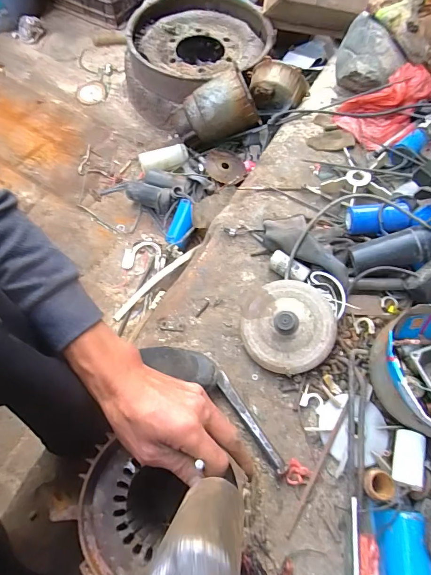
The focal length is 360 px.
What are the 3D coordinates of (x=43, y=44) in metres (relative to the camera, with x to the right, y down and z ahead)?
(-0.593, -0.840, 1.221)

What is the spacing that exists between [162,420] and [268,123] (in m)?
0.754

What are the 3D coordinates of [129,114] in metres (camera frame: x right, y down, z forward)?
(-0.256, -0.518, 1.065)

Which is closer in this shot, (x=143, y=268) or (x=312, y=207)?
(x=312, y=207)

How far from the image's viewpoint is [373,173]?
0.691m

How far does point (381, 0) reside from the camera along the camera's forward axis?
76.3 centimetres

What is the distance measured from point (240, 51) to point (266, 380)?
94.8 centimetres

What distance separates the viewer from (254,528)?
479 mm

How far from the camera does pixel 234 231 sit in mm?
688

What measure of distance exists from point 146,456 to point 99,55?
131.1 centimetres

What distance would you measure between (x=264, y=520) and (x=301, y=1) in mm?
1130

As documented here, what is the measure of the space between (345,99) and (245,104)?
0.226 meters

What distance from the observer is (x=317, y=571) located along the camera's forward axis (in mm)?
462

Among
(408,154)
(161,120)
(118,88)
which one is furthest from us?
(118,88)

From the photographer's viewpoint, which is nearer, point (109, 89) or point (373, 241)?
point (373, 241)

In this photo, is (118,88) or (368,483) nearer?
(368,483)

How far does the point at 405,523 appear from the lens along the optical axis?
1.455 ft

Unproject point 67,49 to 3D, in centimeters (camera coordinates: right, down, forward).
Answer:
(-50.2, -80.8, 119.9)

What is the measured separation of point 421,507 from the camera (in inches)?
18.63

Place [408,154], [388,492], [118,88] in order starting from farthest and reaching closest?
[118,88] → [408,154] → [388,492]

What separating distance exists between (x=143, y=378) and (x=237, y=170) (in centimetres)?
67.1

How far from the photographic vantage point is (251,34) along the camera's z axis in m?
1.025

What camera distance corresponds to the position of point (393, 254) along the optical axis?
0.592m
